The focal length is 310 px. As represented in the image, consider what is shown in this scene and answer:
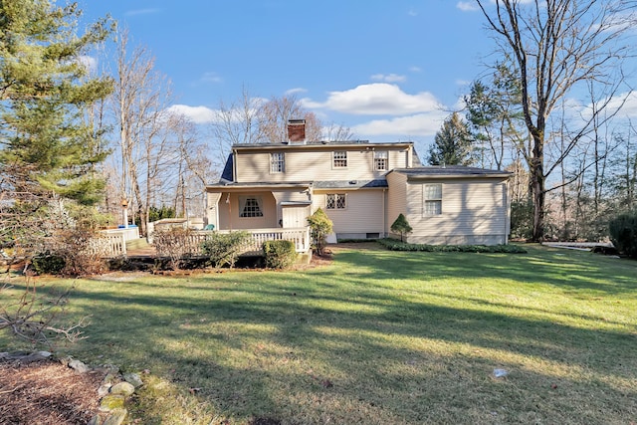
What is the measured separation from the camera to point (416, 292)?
6.42 metres

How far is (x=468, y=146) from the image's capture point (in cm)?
2795

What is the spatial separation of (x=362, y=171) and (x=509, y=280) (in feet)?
35.1

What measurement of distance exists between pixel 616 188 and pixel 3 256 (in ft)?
83.4

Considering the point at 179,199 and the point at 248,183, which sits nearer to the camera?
the point at 248,183

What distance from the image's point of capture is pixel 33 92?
9.90m

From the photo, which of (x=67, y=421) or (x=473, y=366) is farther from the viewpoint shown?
(x=473, y=366)

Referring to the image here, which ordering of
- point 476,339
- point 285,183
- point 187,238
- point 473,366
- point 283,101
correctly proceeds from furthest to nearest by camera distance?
point 283,101
point 285,183
point 187,238
point 476,339
point 473,366

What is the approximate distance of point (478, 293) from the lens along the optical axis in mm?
6328

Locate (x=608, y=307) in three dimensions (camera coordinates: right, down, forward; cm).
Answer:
(508, 166, 539)

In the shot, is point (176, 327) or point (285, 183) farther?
point (285, 183)

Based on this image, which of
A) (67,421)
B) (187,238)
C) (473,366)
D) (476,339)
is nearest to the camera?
(67,421)

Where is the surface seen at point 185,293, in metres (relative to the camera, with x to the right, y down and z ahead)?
(-2.87, 1.74, 6.64)

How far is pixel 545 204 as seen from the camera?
19156 millimetres

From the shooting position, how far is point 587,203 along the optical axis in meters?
19.5

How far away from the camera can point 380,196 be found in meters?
16.7

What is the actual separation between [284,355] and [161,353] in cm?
147

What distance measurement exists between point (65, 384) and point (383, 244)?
12.7 meters

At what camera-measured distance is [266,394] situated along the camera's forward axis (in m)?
2.78

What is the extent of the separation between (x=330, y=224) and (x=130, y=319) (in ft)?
26.6

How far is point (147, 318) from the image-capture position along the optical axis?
497 centimetres

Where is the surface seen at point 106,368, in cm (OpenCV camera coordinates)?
(-223, 164, 322)

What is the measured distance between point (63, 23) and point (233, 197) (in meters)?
9.26
